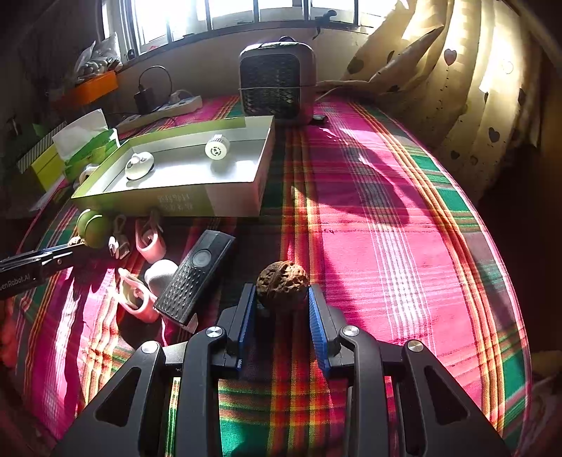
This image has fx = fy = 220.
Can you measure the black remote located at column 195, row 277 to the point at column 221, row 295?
Around 2.4 centimetres, point to point.
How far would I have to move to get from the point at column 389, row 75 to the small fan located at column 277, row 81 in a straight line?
Roughly 30.6 centimetres.
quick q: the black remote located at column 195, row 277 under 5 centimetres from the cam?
No
